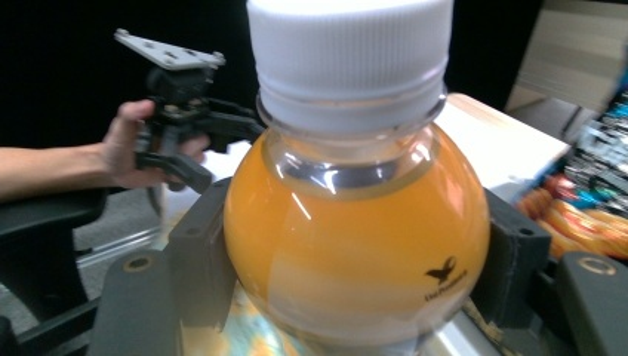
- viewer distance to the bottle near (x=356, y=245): 2 inches
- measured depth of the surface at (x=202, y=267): 3 inches
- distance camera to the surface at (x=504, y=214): 3 inches
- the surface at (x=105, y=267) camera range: 51 inches
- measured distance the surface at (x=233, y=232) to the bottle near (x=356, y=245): 1 inch
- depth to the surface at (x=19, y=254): 15 inches
